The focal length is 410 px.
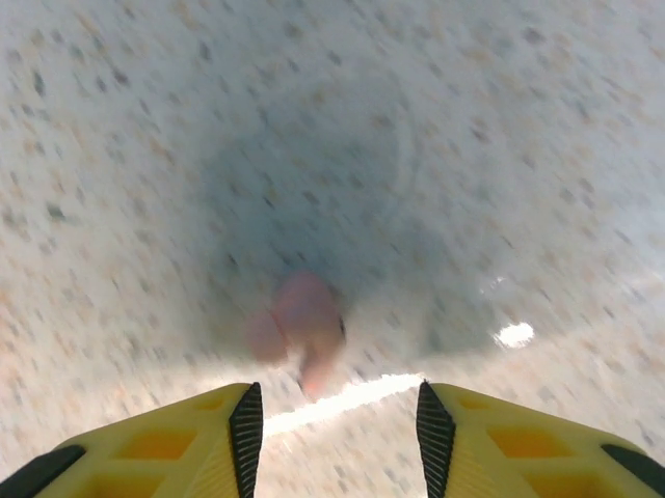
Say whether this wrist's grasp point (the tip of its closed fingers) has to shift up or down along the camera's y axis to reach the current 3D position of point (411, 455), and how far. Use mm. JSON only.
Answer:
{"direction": "down", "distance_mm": 22}

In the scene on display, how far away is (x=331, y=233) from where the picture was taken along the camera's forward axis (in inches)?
3.78

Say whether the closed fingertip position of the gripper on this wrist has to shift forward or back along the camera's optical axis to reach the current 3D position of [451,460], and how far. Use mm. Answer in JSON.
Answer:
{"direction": "back", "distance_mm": 24}

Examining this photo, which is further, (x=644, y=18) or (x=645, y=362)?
(x=645, y=362)

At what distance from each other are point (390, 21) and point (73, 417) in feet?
0.415

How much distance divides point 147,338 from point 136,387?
0.59 inches

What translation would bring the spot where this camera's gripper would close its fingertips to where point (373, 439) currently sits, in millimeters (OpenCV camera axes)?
(9, 17, 18)

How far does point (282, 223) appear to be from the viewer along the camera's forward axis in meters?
0.095

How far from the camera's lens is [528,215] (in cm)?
9.5

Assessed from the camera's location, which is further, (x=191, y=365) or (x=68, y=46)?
(x=191, y=365)

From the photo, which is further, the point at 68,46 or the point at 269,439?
the point at 269,439

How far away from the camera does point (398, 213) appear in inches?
3.73

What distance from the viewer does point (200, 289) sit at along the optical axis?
0.326 feet

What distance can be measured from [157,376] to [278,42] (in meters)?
0.087

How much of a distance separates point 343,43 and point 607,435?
3.44 inches

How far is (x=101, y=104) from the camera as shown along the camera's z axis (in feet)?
0.288

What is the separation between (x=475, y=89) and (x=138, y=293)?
92 mm

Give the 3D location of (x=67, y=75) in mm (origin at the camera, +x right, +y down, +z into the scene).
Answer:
(-57, -38, 86)

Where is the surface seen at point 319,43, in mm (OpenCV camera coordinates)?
(-3, -44, 85)

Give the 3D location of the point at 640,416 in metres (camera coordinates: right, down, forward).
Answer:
(0.084, 0.045, 0.110)

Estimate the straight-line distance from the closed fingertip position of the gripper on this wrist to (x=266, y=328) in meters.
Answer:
0.026

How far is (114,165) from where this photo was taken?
9.1 centimetres

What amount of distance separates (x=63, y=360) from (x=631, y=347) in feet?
0.482

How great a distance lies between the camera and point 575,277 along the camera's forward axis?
99 millimetres

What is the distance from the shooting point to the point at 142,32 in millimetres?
84
